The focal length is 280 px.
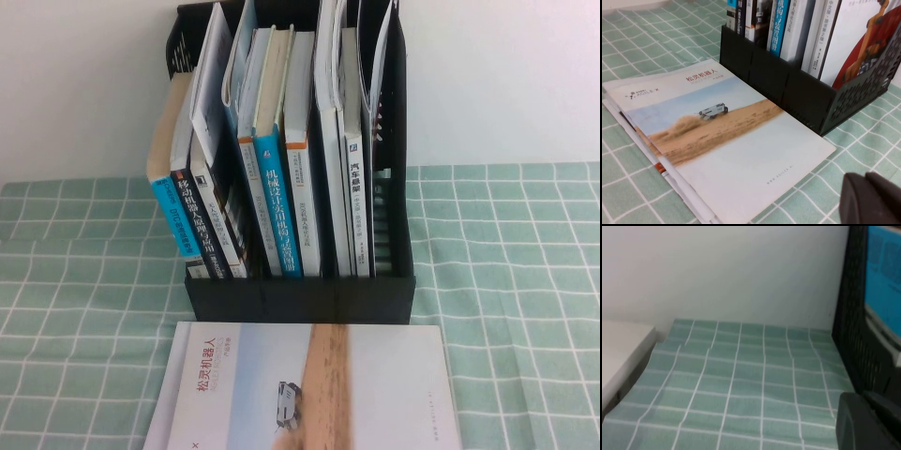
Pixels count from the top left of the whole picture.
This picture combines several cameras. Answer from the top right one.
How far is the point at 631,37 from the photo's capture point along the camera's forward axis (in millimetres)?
657

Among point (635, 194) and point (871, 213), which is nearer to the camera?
point (871, 213)

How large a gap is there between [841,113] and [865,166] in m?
0.097

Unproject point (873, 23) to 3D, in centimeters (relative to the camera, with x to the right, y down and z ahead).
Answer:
(21.1, -15.6, 47.8)

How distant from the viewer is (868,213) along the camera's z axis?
8.2 cm

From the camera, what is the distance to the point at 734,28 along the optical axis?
1.726ft

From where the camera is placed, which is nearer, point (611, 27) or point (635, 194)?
point (635, 194)

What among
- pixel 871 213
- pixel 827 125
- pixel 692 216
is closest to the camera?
pixel 871 213

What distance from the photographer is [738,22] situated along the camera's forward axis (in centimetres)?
51.2

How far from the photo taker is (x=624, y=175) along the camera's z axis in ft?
1.187

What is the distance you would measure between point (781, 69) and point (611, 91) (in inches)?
11.35

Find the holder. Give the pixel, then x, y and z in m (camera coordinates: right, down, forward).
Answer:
[788, 88], at (0.070, -0.045, 0.478)

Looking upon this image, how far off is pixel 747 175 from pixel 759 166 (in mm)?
23

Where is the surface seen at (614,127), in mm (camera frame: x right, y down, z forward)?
(-198, 18, 423)

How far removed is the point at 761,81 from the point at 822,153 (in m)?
0.177

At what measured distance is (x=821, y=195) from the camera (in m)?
0.378

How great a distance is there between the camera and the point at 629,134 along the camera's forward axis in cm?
41.4

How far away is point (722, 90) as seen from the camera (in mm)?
526
